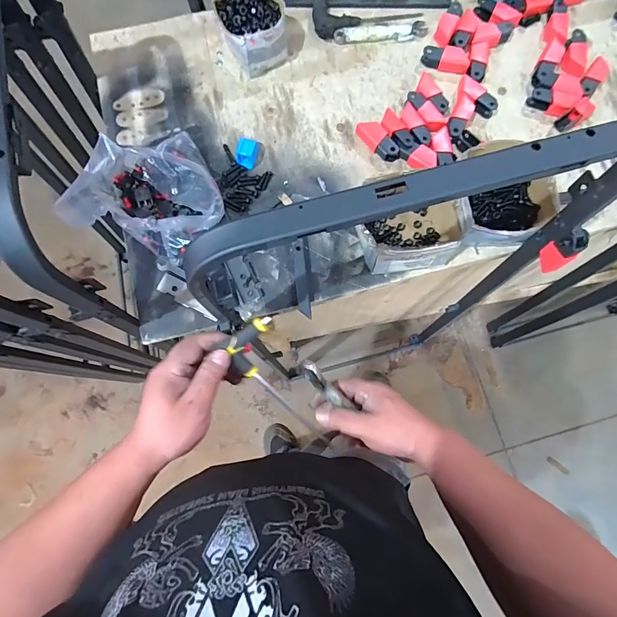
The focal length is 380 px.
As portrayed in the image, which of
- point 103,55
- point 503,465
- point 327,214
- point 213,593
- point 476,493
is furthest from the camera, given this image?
point 503,465

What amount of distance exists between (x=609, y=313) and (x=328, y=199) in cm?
166.9

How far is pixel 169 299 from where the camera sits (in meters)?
0.650

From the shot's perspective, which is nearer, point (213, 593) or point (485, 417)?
point (213, 593)

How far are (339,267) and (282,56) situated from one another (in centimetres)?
43.2

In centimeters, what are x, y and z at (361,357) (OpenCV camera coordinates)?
(19.3, 17.9, 141.5)

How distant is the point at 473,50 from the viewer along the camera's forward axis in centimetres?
75.0

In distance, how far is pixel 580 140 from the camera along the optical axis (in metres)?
0.343

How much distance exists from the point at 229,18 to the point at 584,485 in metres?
1.960

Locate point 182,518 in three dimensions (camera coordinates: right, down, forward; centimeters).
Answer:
(-10.3, 17.2, 31.5)

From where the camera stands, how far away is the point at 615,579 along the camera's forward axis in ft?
0.974

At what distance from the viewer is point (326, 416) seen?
449 mm

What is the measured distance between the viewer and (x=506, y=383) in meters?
1.391

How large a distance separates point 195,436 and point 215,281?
0.169m

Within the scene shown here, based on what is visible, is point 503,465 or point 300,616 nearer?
point 300,616

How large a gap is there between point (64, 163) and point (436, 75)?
826 millimetres

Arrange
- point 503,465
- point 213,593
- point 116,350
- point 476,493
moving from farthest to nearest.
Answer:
point 503,465 > point 116,350 > point 476,493 > point 213,593

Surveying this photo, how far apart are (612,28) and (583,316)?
109.3 centimetres

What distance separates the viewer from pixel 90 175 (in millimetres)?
586

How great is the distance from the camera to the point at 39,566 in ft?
1.024

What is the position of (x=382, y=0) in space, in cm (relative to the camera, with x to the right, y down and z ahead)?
(15.4, -63.9, 79.9)

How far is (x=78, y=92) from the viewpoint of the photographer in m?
0.735

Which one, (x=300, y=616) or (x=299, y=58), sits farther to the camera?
(x=299, y=58)
